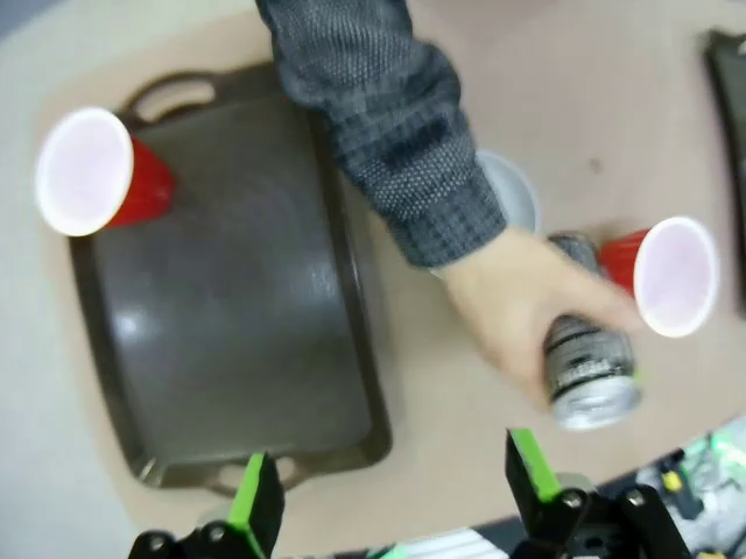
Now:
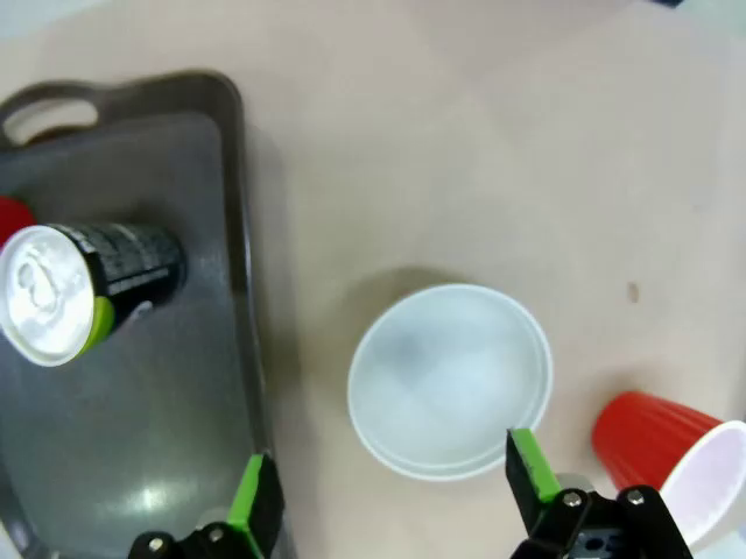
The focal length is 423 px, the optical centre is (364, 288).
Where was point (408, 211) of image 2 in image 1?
hidden
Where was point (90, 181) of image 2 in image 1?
[217, 128]
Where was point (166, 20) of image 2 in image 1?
[251, 32]
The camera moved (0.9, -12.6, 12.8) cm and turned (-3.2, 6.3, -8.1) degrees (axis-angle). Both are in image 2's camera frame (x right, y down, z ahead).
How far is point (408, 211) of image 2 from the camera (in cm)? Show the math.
In image 1: hidden, so can't triangulate
Depth ≈ 25.1 cm
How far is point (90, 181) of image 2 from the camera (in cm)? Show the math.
In image 1: (217, 128)
Lens distortion: too large to triangulate
Depth ≈ 20.7 cm
